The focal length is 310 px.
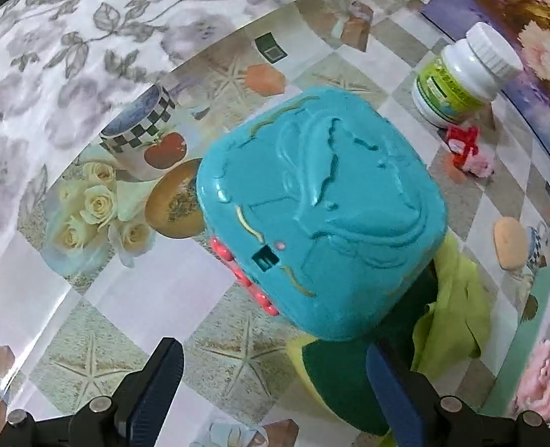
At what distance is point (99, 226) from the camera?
15.2cm

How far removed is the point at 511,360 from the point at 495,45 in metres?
0.254

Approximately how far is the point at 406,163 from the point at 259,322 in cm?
11.2

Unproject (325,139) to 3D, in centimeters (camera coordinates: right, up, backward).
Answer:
(1.6, 2.8, -9.8)

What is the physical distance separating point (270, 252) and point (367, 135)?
0.056m

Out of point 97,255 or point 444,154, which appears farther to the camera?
point 444,154

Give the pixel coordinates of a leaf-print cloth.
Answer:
(23, 84)

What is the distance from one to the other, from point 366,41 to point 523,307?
0.298 meters

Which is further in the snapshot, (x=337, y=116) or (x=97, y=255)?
(x=97, y=255)

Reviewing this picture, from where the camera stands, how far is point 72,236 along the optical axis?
0.146 meters

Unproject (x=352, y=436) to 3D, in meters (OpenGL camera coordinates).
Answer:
(0.050, -0.132, -0.154)

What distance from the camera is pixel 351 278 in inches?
3.57

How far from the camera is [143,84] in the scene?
0.619 feet

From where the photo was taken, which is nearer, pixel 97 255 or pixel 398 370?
pixel 398 370

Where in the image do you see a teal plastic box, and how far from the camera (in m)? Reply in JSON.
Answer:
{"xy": [320, 219], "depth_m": 0.092}

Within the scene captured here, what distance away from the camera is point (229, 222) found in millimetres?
90

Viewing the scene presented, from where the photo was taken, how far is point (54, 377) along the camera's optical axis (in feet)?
0.412

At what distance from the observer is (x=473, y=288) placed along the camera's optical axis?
19.6cm

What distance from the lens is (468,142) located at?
226 mm
